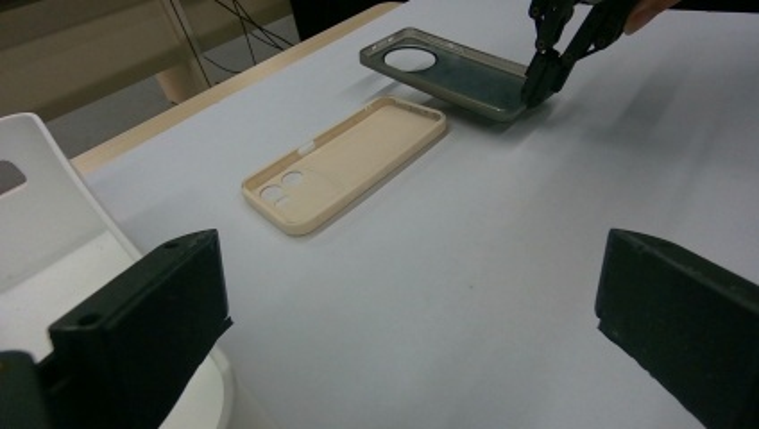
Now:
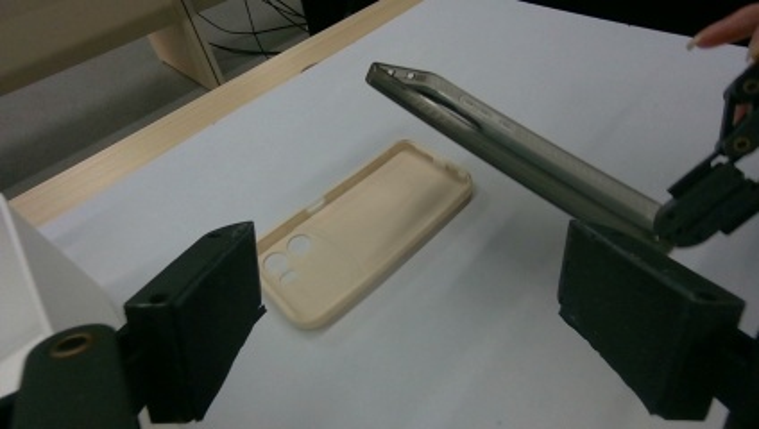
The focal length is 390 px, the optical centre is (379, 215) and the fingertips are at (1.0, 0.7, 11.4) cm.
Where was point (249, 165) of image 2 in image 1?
[247, 127]
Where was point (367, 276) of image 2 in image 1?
[352, 190]
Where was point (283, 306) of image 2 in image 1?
[277, 217]
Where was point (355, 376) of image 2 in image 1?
[341, 265]
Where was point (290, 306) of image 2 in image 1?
[284, 218]
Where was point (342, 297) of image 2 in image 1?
[330, 206]
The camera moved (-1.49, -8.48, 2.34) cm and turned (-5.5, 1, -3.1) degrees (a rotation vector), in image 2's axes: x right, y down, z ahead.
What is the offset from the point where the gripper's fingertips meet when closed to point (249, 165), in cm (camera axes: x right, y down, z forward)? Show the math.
In image 1: (247, 127)
Lens distortion: small
Corrected for the turn = (247, 127) rotated by (5.5, -1, 3.1) degrees = (242, 78)
Shift in y = 78 − 165 = -87 px
Pixels from centre = 78 − 215 = -137 px
Depth = (focal length × move down − pixels from centre × move ahead) ÷ shift = (390 × (-8.48) − (-137) × 2.34) ÷ (-87) = (-3307.2 − (-320.58)) ÷ (-87) = -2986.62 ÷ (-87) = 34.3 cm
Right of the camera = (x − centre x) × depth ÷ focal length = (249 − 379) × 34.3 ÷ 390 = -11.4 cm
Down from the camera = (y − centre y) × depth ÷ focal length = (165 − 215) × 34.3 ÷ 390 = -4.4 cm
Offset = (right, down, depth) − fingertips = (-11.4, -4.4, 34.3) − (1.0, 0.7, 11.4) = (-12.4, -5.1, 22.9) cm
Would closing now pinch that exact spot? no
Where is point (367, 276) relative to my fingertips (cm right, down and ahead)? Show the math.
In image 1: (352, 190)
Lens distortion: small
Corrected for the turn = (352, 190) rotated by (5.5, -1, 3.1) degrees = (347, 150)
Shift in y = 150 − 276 = -126 px
Pixels from centre = 150 − 215 = -65 px
Depth = (focal length × move down − pixels from centre × move ahead) ÷ shift = (390 × (-8.48) − (-65) × 2.34) ÷ (-126) = (-3307.2 − (-152.1)) ÷ (-126) = -3155.1 ÷ (-126) = 25.0 cm
Right of the camera = (x − centre x) × depth ÷ focal length = (367 − 379) × 25.0 ÷ 390 = -0.8 cm
Down from the camera = (y − centre y) × depth ÷ focal length = (276 − 215) × 25.0 ÷ 390 = 3.9 cm
Offset = (right, down, depth) − fingertips = (-0.8, 3.9, 25.0) − (1.0, 0.7, 11.4) = (-1.8, 3.2, 13.6) cm
Would closing now pinch that exact spot? no
